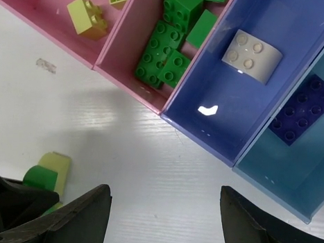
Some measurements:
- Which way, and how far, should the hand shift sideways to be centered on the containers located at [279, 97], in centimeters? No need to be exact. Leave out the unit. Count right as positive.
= 9
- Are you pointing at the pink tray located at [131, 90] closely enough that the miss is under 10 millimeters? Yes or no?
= no
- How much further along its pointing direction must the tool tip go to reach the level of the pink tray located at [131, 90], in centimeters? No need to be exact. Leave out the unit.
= 11
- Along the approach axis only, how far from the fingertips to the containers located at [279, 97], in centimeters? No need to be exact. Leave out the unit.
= 9
